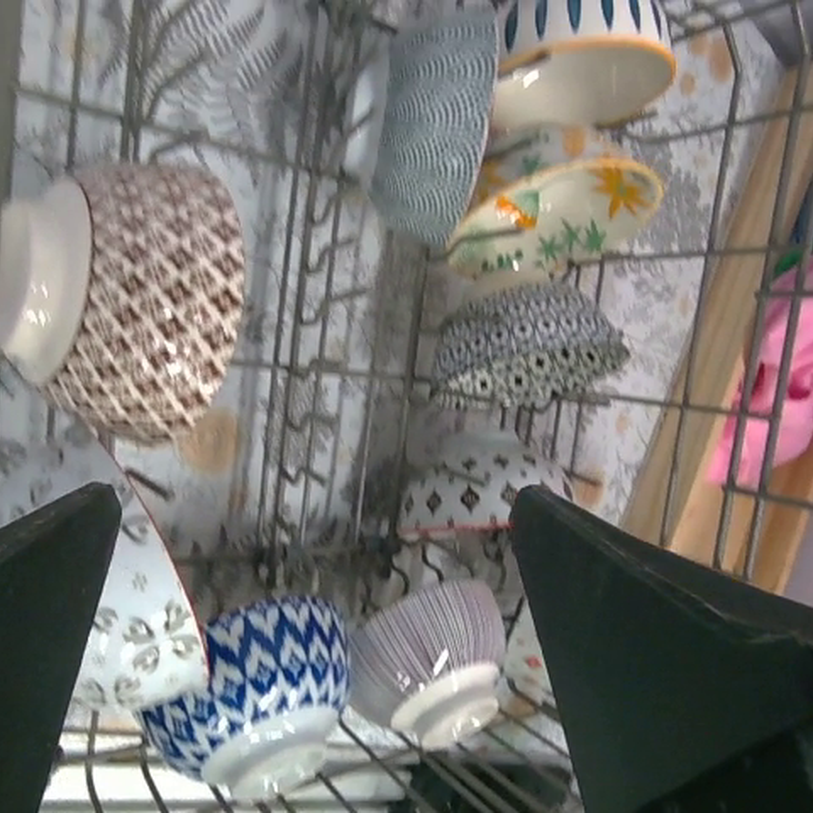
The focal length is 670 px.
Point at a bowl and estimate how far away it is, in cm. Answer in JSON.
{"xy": [251, 732], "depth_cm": 28.9}
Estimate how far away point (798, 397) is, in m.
0.619
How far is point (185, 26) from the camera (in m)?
0.353
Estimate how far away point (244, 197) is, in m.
0.383
